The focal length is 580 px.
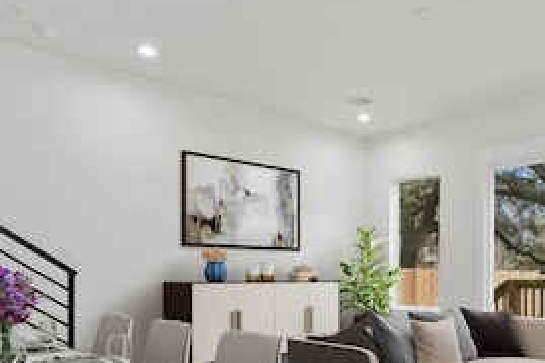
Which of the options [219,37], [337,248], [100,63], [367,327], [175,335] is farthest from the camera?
[337,248]

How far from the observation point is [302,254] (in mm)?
6797

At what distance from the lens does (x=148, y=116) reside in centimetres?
606

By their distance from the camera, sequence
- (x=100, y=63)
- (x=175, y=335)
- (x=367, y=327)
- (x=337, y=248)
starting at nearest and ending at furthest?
(x=175, y=335) < (x=367, y=327) < (x=100, y=63) < (x=337, y=248)

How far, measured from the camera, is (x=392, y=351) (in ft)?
10.6

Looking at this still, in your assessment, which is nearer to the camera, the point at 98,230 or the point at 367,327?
the point at 367,327

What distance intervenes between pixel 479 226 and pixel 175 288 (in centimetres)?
309

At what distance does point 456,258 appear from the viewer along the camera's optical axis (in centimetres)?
616

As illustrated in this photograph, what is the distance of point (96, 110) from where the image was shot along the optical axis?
19.0ft

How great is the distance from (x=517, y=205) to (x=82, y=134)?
4.09 m

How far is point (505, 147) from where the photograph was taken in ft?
18.9

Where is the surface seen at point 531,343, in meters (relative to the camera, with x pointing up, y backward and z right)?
(-1.17, -3.89, 1.88)

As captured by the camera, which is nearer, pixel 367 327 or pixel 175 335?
pixel 175 335

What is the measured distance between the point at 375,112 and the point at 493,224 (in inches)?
70.5

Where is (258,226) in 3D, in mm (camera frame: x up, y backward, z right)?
(-497, -6506, -117)

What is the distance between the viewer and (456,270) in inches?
242

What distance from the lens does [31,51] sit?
558 centimetres

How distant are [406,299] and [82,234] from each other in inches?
139

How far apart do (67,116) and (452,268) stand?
3921 millimetres

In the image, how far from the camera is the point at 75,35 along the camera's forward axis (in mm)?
5187

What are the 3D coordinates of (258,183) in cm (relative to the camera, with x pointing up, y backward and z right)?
(-5, -658, -11)

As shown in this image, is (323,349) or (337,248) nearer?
(323,349)

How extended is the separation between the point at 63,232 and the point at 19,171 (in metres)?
0.57
